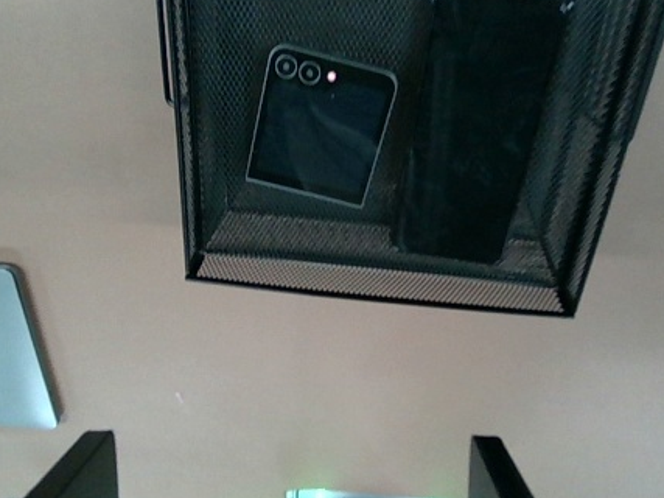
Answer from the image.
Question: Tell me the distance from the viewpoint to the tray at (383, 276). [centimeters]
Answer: Approximately 39.1cm.

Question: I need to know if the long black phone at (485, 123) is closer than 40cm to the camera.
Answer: Yes.

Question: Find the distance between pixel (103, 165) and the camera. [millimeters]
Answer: Approximately 521mm.

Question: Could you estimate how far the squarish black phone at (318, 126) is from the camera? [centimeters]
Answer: Approximately 34.1cm.

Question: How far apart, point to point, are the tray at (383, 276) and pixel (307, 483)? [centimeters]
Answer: Approximately 41.1cm.

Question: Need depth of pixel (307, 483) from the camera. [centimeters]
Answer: Approximately 70.7cm.

